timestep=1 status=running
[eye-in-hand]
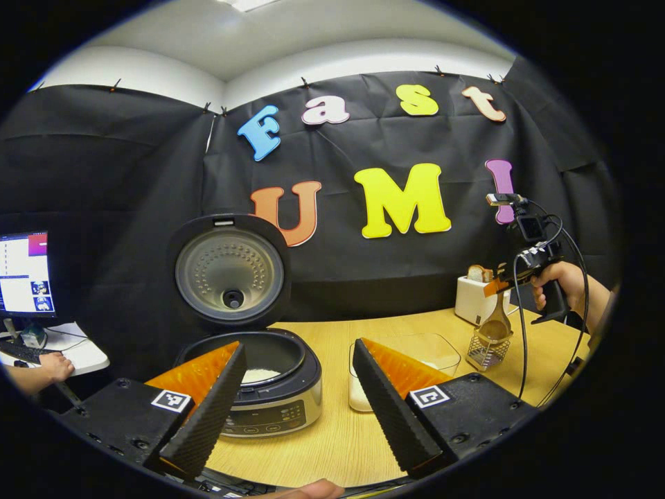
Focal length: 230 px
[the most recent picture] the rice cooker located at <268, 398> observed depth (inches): 7.0
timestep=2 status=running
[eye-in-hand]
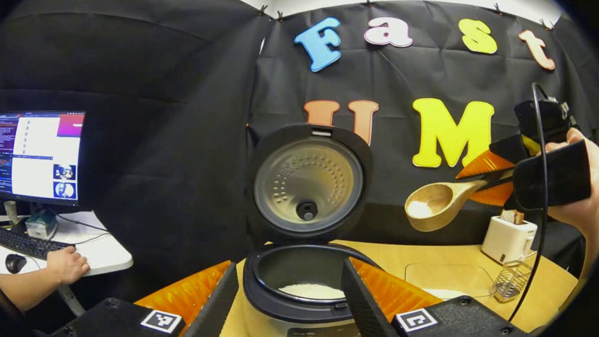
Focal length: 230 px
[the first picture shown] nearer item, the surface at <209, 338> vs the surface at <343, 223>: surface at <209, 338>
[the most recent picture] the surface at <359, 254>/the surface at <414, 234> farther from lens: surface at <414, 234>
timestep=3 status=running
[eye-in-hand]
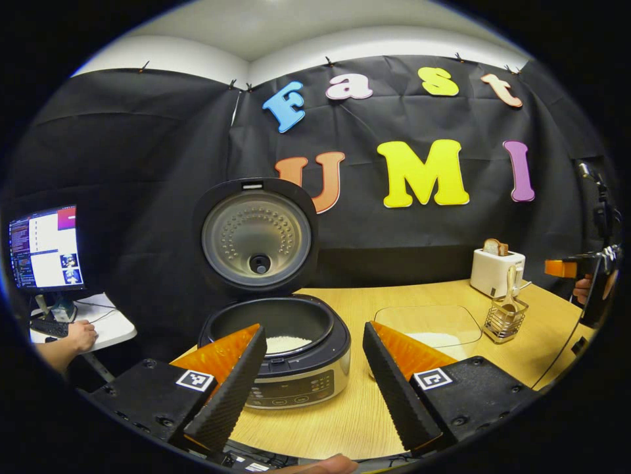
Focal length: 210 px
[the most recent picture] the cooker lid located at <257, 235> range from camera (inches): 13.9
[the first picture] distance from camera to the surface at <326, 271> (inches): 32.2
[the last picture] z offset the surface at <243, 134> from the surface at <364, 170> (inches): 6.5
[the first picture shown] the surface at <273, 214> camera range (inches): 34.2
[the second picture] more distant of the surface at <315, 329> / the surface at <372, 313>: surface at <315, 329>
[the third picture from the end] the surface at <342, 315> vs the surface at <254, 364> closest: surface at <254, 364>
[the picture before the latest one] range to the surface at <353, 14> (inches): 33.6
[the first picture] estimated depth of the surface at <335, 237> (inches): 32.1
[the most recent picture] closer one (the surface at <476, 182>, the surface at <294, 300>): surface at <294, 300>
